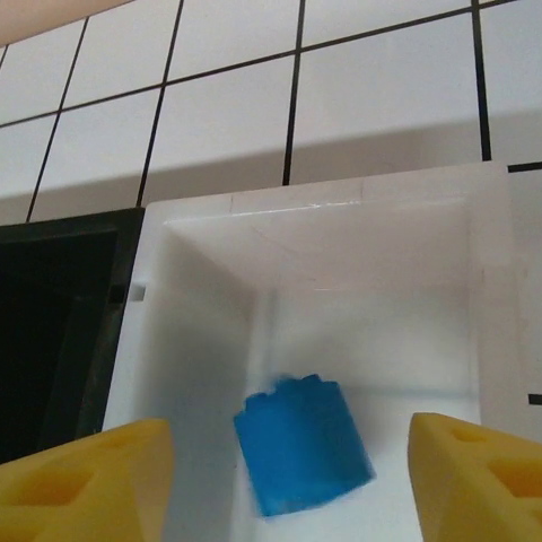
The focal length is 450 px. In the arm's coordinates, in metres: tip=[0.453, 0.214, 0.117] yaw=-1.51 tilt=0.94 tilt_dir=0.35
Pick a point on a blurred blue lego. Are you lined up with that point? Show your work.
Blurred blue lego: pixel (304, 446)
Where the gripper would land if lowered straight down: (367, 454)
Gap right in the picture ≈ -0.019 m
Gap up in the picture ≈ 0.002 m
Picture right, in the arm's axes = (cos(yaw), sin(yaw)) = (cos(-1.51), sin(-1.51)) = (0.061, -0.998)
Picture up, in the arm's axes = (-sin(yaw), cos(yaw)) = (0.998, 0.061)
Move = gap right × picture right + gap up × picture up = -0.019 × (0.061, -0.998) + 0.002 × (0.998, 0.061) = (0.001, 0.019) m
New position = tip + move = (0.453, 0.214) + (0.001, 0.019) = (0.454, 0.233) m
Distance to move = √(0.001² + 0.019²) = 0.019 m
Lined up (within 0.02 m)? 0.019 < 0.02, so yes
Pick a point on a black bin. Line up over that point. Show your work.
Black bin: pixel (18, 328)
Where the gripper would land if lowered straight down: (367, 454)
Gap right in the picture ≈ -0.175 m
Gap up in the picture ≈ 0.066 m
Picture right, in the arm's axes = (cos(yaw), sin(yaw)) = (cos(-1.51), sin(-1.51)) = (0.061, -0.998)
Picture up, in the arm's axes = (-sin(yaw), cos(yaw)) = (0.998, 0.061)
Move = gap right × picture right + gap up × picture up = -0.175 × (0.061, -0.998) + 0.066 × (0.998, 0.061) = (0.055, 0.179) m
New position = tip + move = (0.453, 0.214) + (0.055, 0.179) = (0.508, 0.393) m
Distance to move = √(0.055² + 0.179²) = 0.187 m
Already lined up (within 0.02 m)? 0.187 ≥ 0.02, so no
